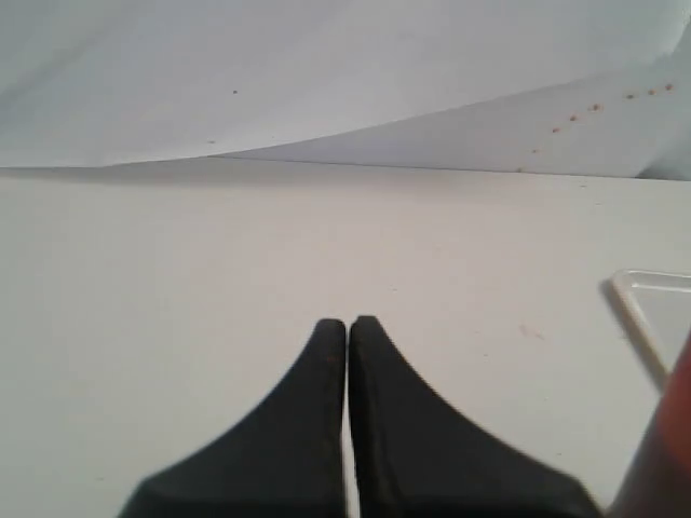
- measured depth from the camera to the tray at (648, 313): 441 mm
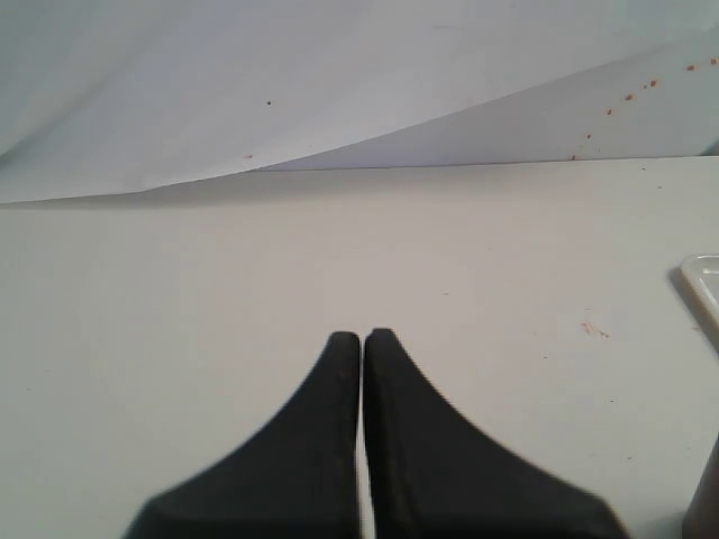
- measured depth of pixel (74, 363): 402 mm
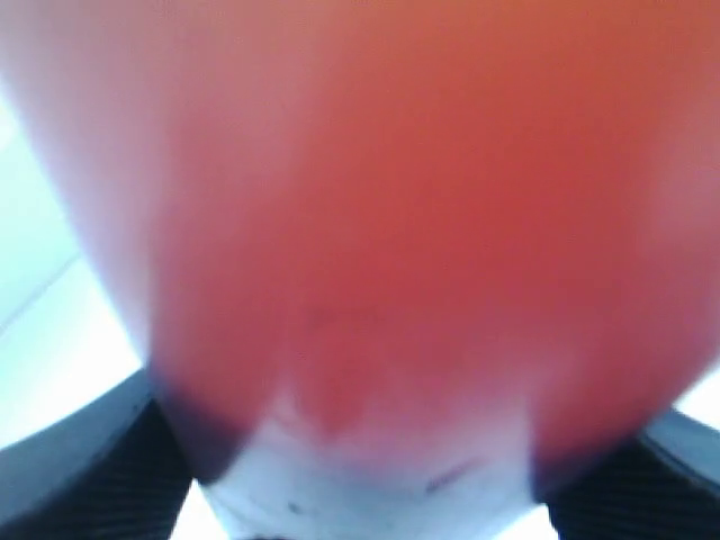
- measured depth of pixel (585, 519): 91 mm
